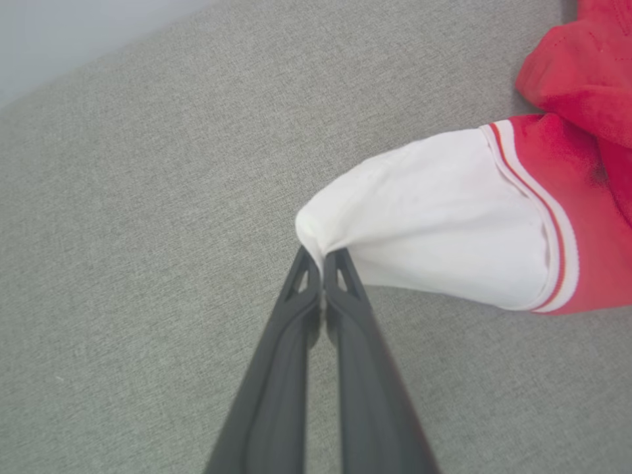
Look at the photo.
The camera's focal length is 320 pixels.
1. Could you estimate how far the spot at pixel x=465, y=29 is from the camera?
22.7 centimetres
2. Range to the spot at pixel x=30, y=344?
21.3 centimetres
3. Estimate the distance between the camera and the spot at pixel x=559, y=219.
14.7 centimetres
4. please estimate depth for the spot at pixel x=83, y=378
19.9 centimetres
5. Depth estimate for the spot at pixel x=320, y=364, please.
17.8 centimetres
